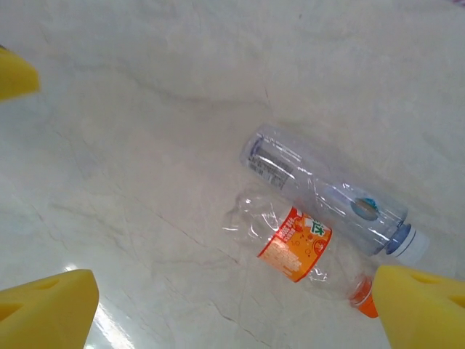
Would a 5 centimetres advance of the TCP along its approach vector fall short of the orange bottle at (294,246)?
yes
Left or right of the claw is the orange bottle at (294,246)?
right
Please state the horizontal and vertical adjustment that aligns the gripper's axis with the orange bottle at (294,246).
right 5.3 centimetres and down 8.6 centimetres
